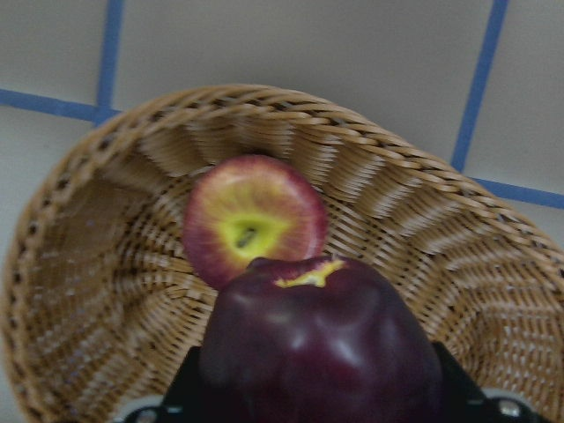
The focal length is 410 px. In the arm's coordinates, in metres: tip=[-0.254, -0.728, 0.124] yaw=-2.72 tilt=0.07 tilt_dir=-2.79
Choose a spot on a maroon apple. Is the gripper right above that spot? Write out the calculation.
Maroon apple: at (322, 352)
Spot straight below the gripper: (313, 359)
Offset right in the picture ≈ -0.001 m
Offset up in the picture ≈ 0.015 m
Picture right, in the arm's axes = (cos(yaw), sin(yaw)) = (cos(-2.72), sin(-2.72)) = (-0.912, -0.409)
Picture up, in the arm's axes = (-sin(yaw), cos(yaw)) = (0.409, -0.912)
Move = offset right × picture right + offset up × picture up = -0.001 × (-0.912, -0.409) + 0.015 × (0.409, -0.912) = (0.007, -0.013) m
Target = tip + move = (-0.254, -0.728) + (0.007, -0.013) = (-0.247, -0.741) m
Distance to move = √(0.007² + (-0.013)²) = 0.015 m
Lined up (within 0.02 m)? 0.015 < 0.02, so yes
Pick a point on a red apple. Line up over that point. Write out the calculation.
Red apple: at (253, 220)
Spot straight below the gripper: (313, 359)
Offset right in the picture ≈ -0.023 m
Offset up in the picture ≈ 0.050 m
Picture right, in the arm's axes = (cos(yaw), sin(yaw)) = (cos(-2.72), sin(-2.72)) = (-0.912, -0.409)
Picture up, in the arm's axes = (-sin(yaw), cos(yaw)) = (0.409, -0.912)
Move = offset right × picture right + offset up × picture up = -0.023 × (-0.912, -0.409) + 0.050 × (0.409, -0.912) = (0.041, -0.036) m
Target = tip + move = (-0.254, -0.728) + (0.041, -0.036) = (-0.213, -0.764) m
Distance to move = √(0.041² + (-0.036)²) = 0.055 m
Already lined up (within 0.02 m)? 0.055 ≥ 0.02, so no
